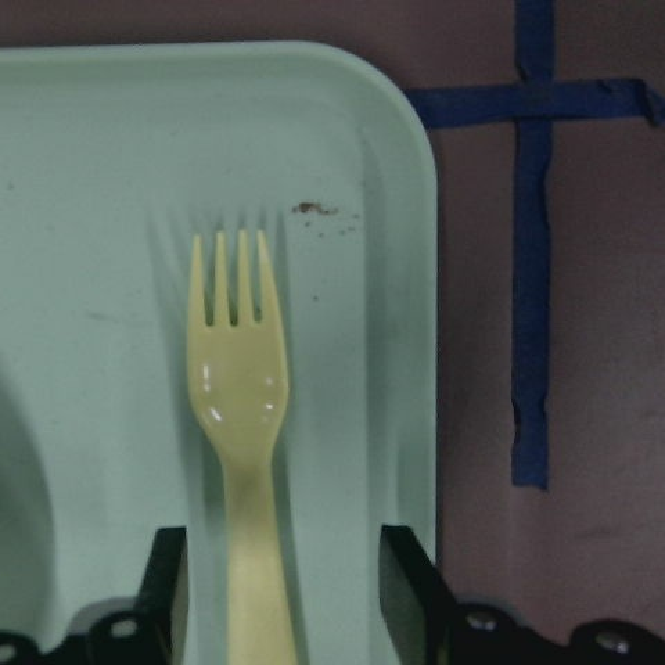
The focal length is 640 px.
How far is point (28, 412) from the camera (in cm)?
16.7
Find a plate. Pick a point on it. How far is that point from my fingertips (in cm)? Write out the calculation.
Where the fingertips would meet: pixel (284, 568), depth: about 16.0 cm
Plate: pixel (0, 207), depth: about 16.0 cm
Forward = object depth - fingertip depth = 16.0 - 16.0 = 0.0 cm
Right of the fingertips: about -7.1 cm
Down from the fingertips: about -9.0 cm
Straight-line distance = sqrt(forward^2 + right^2 + down^2) = sqrt(0.0^2 + (-7.1)^2 + (-9.0)^2) = 11.5 cm
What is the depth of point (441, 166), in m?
0.17
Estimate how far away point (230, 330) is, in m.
0.16
